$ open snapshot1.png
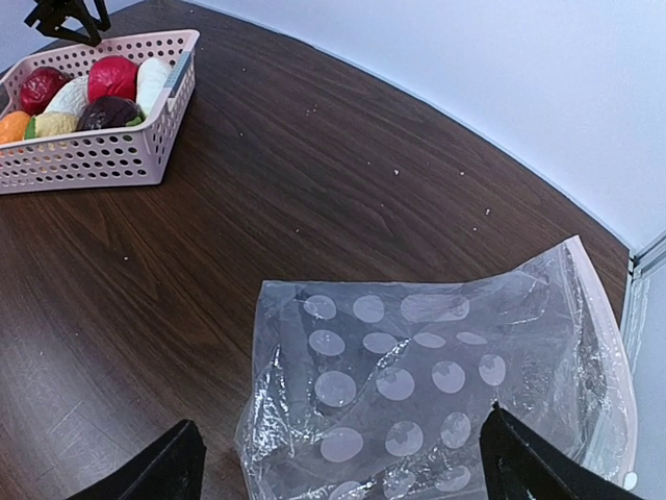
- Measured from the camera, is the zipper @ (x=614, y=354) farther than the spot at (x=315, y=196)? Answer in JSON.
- {"estimate": false}
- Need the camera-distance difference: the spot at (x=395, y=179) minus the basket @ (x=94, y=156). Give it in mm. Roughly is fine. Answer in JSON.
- {"estimate_mm": 100}
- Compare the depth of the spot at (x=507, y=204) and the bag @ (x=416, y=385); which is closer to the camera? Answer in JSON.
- {"estimate": "bag @ (x=416, y=385)"}
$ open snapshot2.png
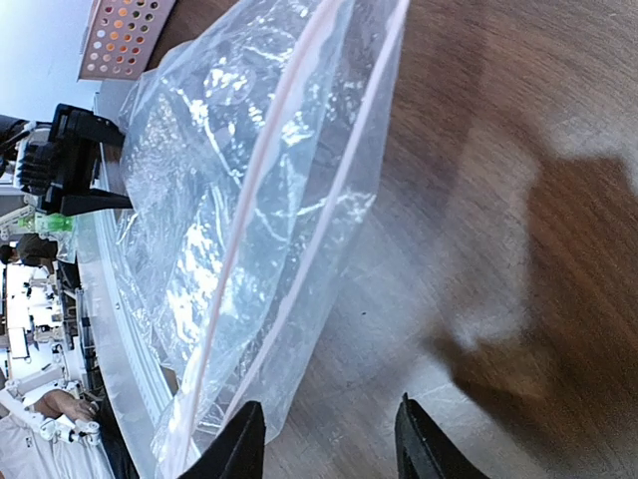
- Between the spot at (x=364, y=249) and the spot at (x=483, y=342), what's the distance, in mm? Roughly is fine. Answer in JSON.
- {"estimate_mm": 56}
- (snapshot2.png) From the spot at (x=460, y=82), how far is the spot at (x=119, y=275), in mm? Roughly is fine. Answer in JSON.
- {"estimate_mm": 477}
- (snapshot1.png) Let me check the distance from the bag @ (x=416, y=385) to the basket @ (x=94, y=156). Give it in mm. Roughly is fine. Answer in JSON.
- {"estimate_mm": 344}
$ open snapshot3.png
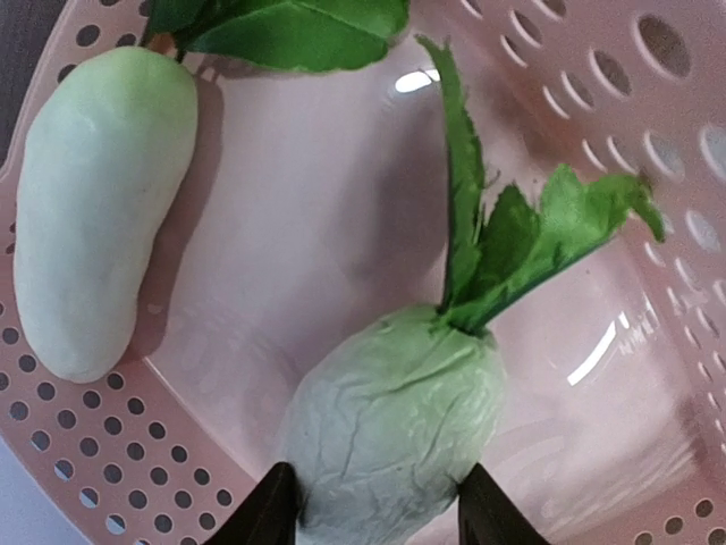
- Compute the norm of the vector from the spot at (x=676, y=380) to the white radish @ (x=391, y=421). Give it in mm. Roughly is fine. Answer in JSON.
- {"estimate_mm": 109}
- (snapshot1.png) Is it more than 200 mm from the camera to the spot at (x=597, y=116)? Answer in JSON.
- {"estimate": true}
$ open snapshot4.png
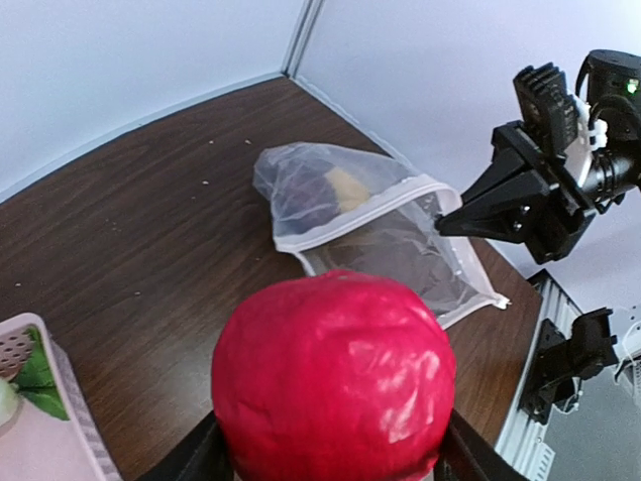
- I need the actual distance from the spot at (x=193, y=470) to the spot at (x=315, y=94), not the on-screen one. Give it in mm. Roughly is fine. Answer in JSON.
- {"estimate_mm": 737}
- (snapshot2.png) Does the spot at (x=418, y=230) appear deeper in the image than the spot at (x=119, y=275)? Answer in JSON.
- {"estimate": false}
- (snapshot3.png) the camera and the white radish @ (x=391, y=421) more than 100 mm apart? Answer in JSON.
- {"estimate": false}
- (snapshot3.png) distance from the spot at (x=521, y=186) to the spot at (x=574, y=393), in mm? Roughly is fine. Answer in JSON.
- {"estimate_mm": 73}
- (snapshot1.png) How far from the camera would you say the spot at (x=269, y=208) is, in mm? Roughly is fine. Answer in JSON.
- {"estimate_mm": 331}
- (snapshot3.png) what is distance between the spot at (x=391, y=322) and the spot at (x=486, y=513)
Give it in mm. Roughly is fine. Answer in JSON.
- {"estimate_mm": 47}
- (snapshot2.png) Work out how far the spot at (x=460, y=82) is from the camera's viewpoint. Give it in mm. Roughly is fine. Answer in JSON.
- {"estimate_mm": 97}
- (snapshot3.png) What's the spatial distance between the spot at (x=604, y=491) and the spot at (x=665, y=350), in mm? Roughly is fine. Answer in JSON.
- {"estimate_mm": 72}
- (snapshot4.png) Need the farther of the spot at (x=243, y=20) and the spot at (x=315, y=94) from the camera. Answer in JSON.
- {"estimate": "spot at (x=315, y=94)"}
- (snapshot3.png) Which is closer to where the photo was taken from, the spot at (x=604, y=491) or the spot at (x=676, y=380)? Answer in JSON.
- {"estimate": "spot at (x=676, y=380)"}
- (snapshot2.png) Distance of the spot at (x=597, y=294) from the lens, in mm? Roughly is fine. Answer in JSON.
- {"estimate_mm": 72}
